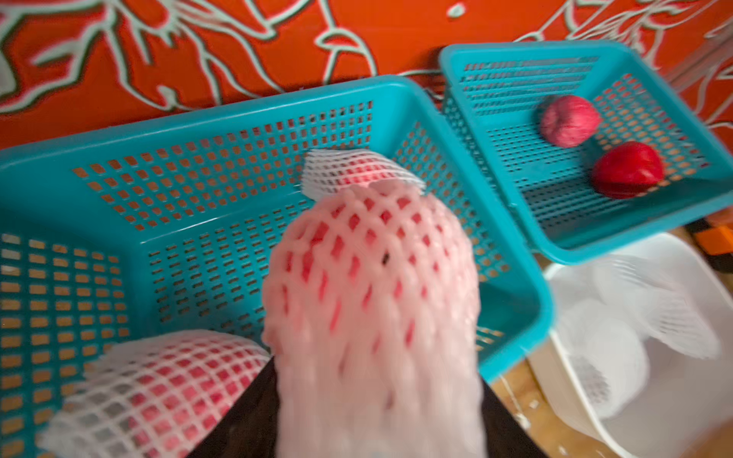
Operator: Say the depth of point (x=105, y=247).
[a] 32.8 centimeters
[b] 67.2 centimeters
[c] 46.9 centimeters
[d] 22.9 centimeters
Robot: [d]
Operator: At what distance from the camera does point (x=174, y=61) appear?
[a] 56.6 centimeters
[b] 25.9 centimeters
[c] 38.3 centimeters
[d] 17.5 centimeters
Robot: [b]
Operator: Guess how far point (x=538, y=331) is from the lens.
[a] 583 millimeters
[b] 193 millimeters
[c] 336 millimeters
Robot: [b]
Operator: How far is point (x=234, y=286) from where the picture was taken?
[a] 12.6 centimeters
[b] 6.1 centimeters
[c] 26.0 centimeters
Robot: [c]
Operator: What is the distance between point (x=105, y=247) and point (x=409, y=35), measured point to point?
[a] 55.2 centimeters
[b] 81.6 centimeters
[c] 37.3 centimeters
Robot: [c]
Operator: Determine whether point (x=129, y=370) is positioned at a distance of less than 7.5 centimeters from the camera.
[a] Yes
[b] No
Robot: [b]
